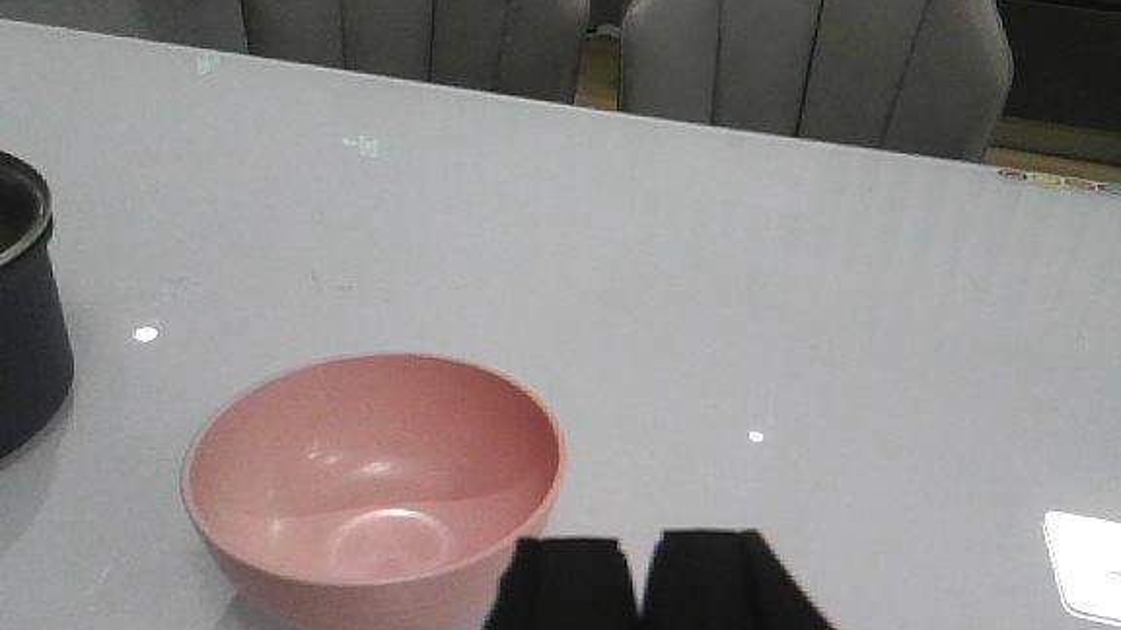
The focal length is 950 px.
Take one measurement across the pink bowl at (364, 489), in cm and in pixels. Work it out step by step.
Physical size ≈ 13.0 cm
Edges: (183, 495), (555, 495)
Apparent size = 555 - 183 = 372 px
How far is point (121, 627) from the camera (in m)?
0.350
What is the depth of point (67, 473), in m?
0.415
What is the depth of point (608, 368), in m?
0.522
